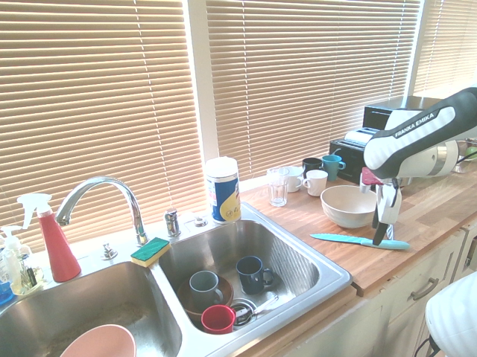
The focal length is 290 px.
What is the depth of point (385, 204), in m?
0.676
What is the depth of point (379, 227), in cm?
74.4
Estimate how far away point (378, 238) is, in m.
0.763
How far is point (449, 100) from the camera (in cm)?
44.2
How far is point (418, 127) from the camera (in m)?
0.494
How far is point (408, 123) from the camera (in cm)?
51.6
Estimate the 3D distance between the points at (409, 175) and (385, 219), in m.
0.139
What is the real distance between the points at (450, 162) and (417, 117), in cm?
15.6
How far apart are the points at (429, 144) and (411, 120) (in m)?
0.054
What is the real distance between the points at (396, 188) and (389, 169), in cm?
12.0
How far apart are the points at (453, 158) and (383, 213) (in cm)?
18.1
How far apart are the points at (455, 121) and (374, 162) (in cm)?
17.1
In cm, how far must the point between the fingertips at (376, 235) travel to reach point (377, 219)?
4.8
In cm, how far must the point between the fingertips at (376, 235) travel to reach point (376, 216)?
5.4
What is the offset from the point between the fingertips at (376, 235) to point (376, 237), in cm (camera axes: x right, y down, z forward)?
-2.4, -0.4, -5.2
